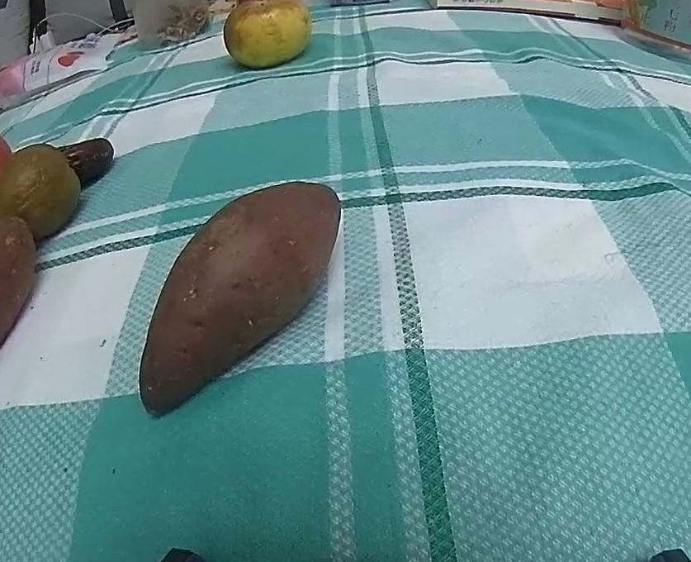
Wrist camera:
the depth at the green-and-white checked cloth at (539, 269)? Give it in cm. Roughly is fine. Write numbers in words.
sixteen centimetres
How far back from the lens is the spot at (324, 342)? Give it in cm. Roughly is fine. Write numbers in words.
fifteen centimetres
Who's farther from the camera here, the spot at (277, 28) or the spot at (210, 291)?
the spot at (277, 28)
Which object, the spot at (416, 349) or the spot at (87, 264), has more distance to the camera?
the spot at (87, 264)
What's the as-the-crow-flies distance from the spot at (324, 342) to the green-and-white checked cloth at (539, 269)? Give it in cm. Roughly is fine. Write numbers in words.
seven centimetres
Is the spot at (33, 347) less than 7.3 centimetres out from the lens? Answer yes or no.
no
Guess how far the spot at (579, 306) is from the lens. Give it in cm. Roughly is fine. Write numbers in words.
fifteen centimetres
